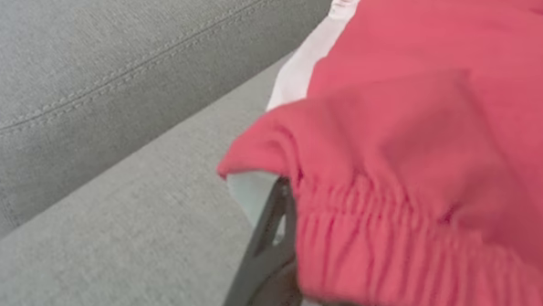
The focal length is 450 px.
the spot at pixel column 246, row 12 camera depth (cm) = 35.9
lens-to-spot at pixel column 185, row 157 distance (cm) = 19.7
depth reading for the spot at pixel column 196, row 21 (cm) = 34.9
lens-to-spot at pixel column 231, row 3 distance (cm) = 35.8
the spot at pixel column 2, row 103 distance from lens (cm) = 32.0
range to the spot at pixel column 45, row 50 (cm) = 33.5
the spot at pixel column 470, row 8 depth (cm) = 18.0
